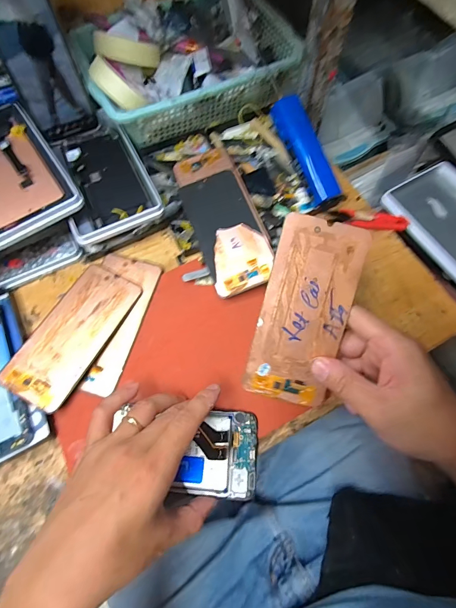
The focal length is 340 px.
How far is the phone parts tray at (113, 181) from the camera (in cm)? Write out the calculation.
Endpoints: (82, 138), (126, 233)
True size ≈ 12.3 cm
Size in pixels = sqrt((126 - 82)^2 + (233 - 138)^2) = 105 px
Distance = focal length * true size / size in pixels = 340 * 12.3 / 105 = 39.8 cm
